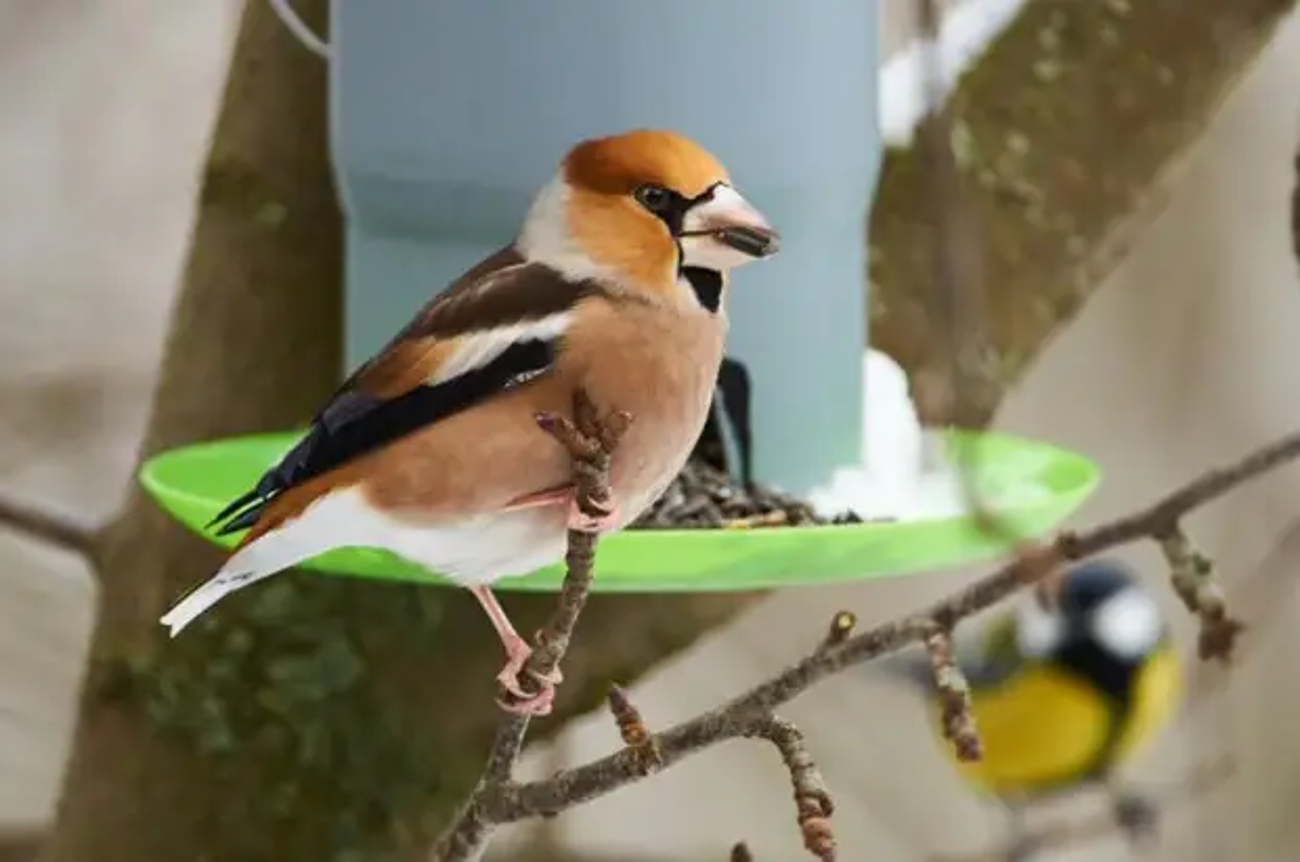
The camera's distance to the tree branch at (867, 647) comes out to 24.9 inches.
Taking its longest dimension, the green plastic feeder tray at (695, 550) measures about 9.0 inches.
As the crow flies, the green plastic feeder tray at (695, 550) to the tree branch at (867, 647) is 1.9 inches.
